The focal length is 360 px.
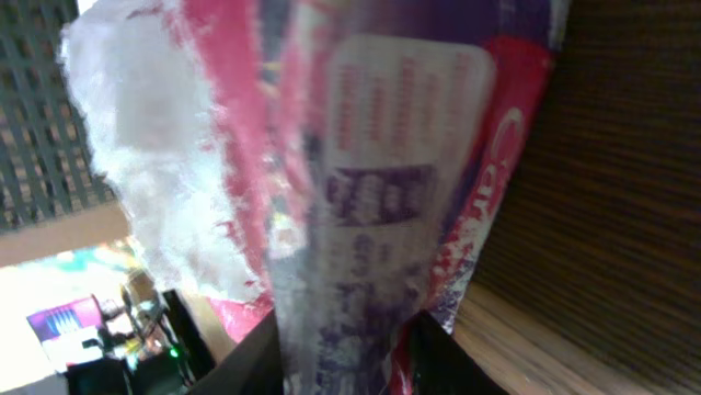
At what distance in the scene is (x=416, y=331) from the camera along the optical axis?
0.078 m

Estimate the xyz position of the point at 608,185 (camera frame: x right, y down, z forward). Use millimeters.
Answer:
(52, -2, 70)

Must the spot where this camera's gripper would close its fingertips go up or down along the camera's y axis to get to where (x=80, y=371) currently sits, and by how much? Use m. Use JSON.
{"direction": "down", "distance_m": 0.187}

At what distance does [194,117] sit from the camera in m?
0.067

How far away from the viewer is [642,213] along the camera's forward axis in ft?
0.221

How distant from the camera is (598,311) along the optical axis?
0.078 meters

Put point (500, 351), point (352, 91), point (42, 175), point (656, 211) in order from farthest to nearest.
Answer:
point (42, 175) > point (500, 351) > point (656, 211) > point (352, 91)

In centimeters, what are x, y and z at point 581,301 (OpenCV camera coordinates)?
(5.3, 2.4, 8.0)

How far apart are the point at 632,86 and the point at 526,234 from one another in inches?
1.49

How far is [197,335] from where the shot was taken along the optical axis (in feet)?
1.665

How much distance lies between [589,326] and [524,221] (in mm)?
27

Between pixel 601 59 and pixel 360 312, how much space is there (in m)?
0.065

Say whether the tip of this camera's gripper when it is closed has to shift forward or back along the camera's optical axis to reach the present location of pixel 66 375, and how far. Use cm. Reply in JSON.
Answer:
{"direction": "forward", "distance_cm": 34.1}

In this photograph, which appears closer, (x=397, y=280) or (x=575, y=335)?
(x=397, y=280)

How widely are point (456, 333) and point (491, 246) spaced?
0.034 meters

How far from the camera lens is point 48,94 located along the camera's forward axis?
451 mm

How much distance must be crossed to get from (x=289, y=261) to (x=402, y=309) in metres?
0.023

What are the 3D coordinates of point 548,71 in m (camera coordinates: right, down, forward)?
(0.038, -0.024, 0.067)

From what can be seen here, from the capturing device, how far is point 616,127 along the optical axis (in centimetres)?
6.7

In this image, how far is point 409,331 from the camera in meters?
0.076

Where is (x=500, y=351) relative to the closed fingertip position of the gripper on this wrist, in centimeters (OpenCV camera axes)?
(4.4, 0.9, 0.6)

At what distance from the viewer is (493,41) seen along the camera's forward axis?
0.050 meters

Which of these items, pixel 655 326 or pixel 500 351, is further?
pixel 500 351

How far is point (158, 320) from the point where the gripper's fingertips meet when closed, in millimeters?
586

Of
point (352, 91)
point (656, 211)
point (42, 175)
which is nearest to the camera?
point (352, 91)

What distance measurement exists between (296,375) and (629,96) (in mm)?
82

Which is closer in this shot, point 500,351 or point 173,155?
point 173,155
